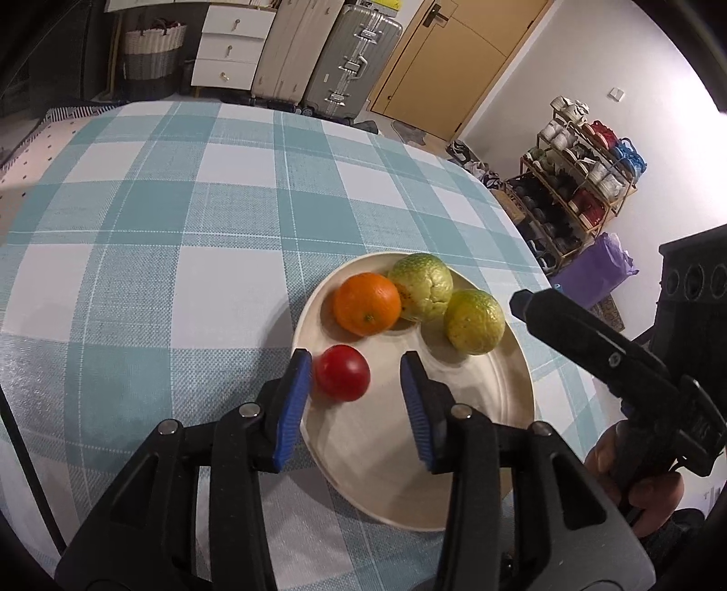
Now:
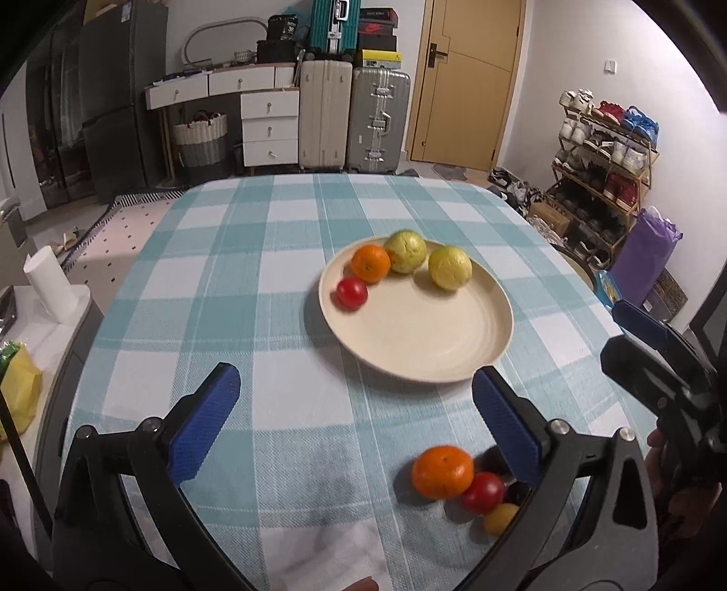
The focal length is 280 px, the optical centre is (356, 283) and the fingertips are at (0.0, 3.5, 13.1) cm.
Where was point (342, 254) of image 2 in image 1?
[326, 283]
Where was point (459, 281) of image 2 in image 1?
[489, 348]
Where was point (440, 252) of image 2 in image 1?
[471, 303]
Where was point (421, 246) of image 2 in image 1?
[449, 292]
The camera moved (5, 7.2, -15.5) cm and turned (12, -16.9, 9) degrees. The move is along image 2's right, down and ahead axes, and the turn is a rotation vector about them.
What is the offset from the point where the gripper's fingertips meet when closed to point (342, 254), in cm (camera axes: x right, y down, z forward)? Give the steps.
Match in image 1: (326, 283)
Lens distortion: small
Corrected for the turn = (326, 283) rotated by (-12, 16.9, -9) degrees = (415, 341)
Shift in y = 341 − 254 = 87 px
Pixels from centre = 341 − 283 = 58 px
Depth = (focal length × move down − pixels from centre × move ahead) / shift = (280 × 7.2 − 58 × (-15.5)) / 87 = (2016 − (-899)) / 87 = 2915 / 87 = 33.5 cm
Right of the camera = (x − centre x) × depth / focal length = (342 − 356) × 33.5 / 280 = -1.7 cm
Down from the camera = (y − centre y) × depth / focal length = (254 − 283) × 33.5 / 280 = -3.5 cm
Offset = (right, down, depth) − fingertips = (-1.7, -3.5, 33.5) − (0.0, 3.5, 13.1) = (-1.7, -7.0, 20.4) cm
Would the fingertips close on that exact spot? no
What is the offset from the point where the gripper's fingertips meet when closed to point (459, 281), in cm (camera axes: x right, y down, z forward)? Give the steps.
Match in image 1: (489, 348)
Lens distortion: large, but it has little effect on this depth
Corrected for the turn = (489, 348) rotated by (-12, 16.9, -9) degrees = (646, 401)
Shift in x = 646 − 459 = 187 px
Pixels from centre = 646 − 356 = 290 px
Depth = (focal length × move right − pixels from centre × move ahead) / shift = (280 × 5 − 290 × (-15.5)) / 187 = (1400 − (-4495)) / 187 = 5895 / 187 = 31.5 cm
Right of the camera ≈ 12.3 cm
Down from the camera ≈ -0.3 cm
Offset = (right, down, depth) − fingertips = (12.3, -0.3, 31.5) − (0.0, 3.5, 13.1) = (12.3, -3.8, 18.4) cm
Would the fingertips close on that exact spot? no
